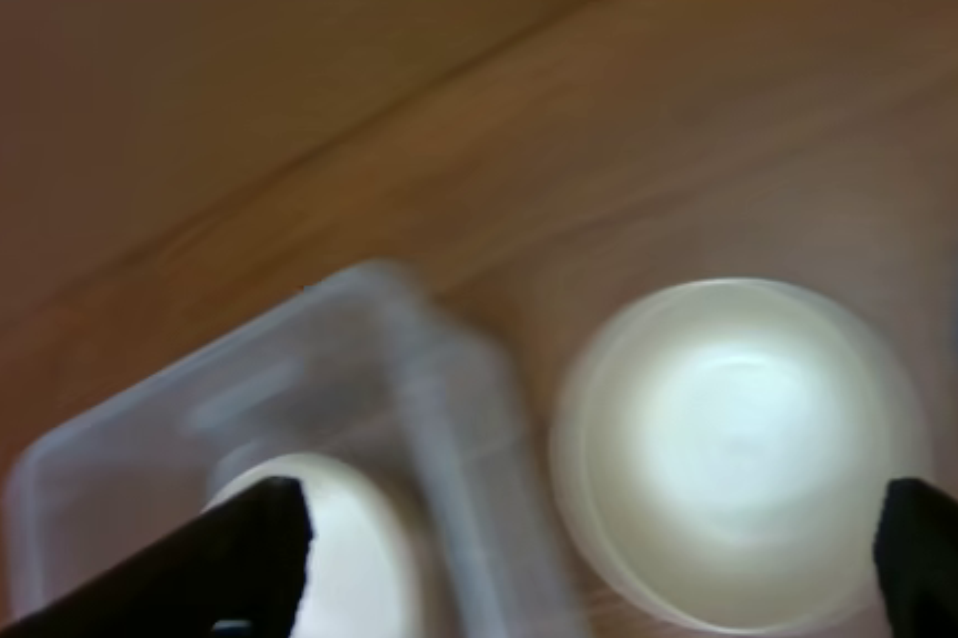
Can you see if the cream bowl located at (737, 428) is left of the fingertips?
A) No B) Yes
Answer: A
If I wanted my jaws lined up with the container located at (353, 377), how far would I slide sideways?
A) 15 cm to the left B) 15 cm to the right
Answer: A
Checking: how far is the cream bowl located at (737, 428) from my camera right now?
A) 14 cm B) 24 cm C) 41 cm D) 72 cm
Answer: C
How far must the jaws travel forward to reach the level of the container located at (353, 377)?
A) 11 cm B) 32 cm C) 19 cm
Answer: B
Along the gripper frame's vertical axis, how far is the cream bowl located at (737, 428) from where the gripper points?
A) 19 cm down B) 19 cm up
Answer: A
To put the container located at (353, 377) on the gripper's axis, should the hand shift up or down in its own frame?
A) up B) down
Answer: B
